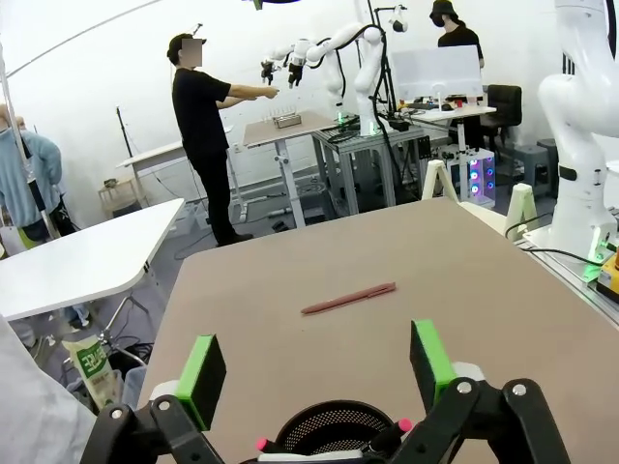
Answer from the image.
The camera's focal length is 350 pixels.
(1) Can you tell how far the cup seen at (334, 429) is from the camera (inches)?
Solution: around 9.0 inches
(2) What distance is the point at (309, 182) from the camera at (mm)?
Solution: around 3884 millimetres
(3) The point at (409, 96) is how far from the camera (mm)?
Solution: around 2396 millimetres
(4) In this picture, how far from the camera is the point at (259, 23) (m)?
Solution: around 3.379 metres
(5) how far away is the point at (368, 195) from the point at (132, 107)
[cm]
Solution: around 287.0 centimetres
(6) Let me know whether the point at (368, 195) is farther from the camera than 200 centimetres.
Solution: yes
